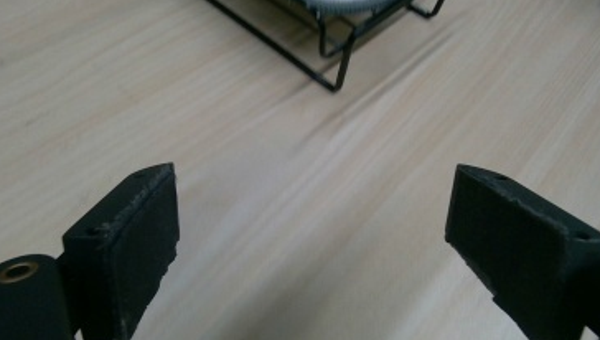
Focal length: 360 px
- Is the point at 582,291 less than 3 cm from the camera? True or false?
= False
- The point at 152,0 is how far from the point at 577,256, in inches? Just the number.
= 10.3
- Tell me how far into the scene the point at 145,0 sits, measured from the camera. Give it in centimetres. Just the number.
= 23.6
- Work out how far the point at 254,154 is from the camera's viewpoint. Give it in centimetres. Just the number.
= 18.1
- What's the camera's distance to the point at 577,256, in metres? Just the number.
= 0.066
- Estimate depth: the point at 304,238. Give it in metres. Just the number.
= 0.161
